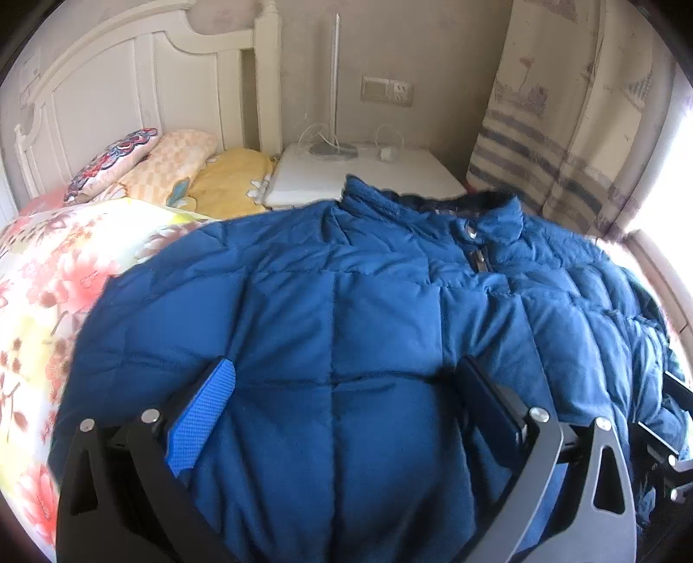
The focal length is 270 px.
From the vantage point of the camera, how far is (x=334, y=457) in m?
0.091

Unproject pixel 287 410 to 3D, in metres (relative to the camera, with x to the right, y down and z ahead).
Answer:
(-0.025, 0.053, 0.105)

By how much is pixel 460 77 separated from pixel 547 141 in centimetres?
38.4

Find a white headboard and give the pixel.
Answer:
[130, 87]

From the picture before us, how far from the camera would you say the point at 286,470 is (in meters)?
0.085

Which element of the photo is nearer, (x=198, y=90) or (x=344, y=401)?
(x=344, y=401)

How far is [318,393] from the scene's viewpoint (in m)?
0.111

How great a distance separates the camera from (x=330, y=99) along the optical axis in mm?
686

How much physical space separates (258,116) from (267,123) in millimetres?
36

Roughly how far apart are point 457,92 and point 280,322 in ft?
3.106

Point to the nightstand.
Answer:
(368, 173)

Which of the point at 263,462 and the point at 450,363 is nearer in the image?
the point at 263,462

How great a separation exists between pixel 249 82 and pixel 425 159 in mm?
619

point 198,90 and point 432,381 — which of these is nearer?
point 432,381

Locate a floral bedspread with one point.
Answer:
(39, 277)

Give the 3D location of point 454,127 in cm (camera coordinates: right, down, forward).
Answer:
(38.1, -55.9, 76.6)

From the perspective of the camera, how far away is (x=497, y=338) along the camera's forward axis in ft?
0.416

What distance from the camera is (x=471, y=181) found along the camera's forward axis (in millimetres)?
688

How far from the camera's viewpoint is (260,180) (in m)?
0.667

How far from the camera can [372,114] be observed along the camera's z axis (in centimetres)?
73.7
